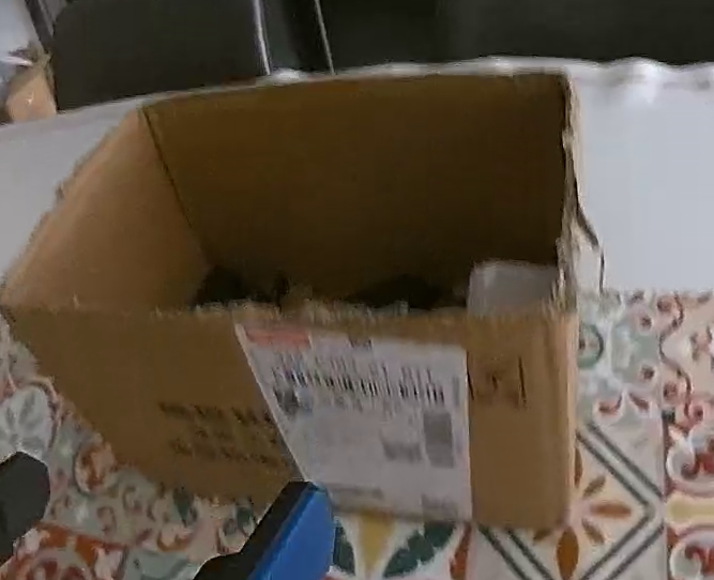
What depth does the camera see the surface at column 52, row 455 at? Its depth is about 15.7 inches.
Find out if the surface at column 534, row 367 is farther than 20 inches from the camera no
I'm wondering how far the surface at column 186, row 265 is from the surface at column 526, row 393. ~10.4 inches
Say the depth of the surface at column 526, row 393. 7.8 inches from the camera.
